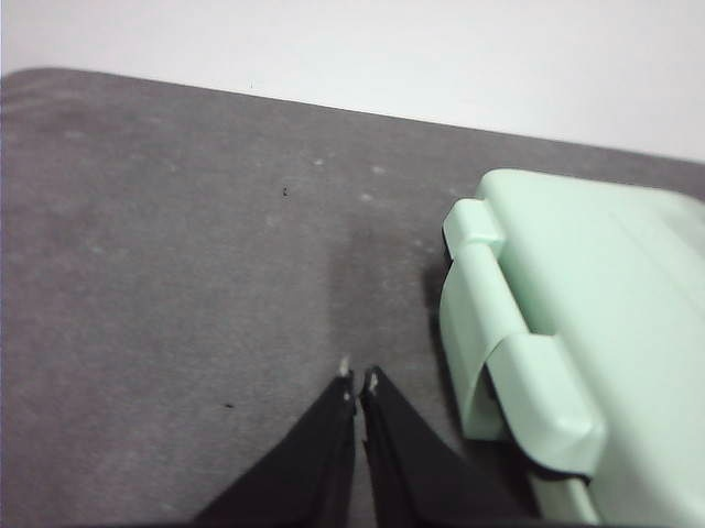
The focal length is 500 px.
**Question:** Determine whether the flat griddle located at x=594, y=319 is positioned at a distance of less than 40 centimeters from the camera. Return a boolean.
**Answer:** True

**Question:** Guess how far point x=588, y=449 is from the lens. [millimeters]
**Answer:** 175

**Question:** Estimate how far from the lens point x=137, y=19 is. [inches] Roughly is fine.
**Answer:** 24

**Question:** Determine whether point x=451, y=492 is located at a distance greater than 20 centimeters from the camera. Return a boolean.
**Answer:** False

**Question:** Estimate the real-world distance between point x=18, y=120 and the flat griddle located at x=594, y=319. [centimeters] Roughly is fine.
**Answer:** 52

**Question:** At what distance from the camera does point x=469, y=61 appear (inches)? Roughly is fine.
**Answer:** 26

